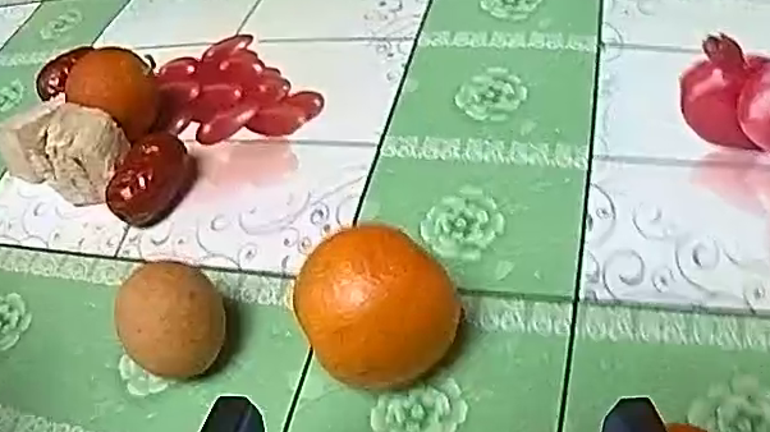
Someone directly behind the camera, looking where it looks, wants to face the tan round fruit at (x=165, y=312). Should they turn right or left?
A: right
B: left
B
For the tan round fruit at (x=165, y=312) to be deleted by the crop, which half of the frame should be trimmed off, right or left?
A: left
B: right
A
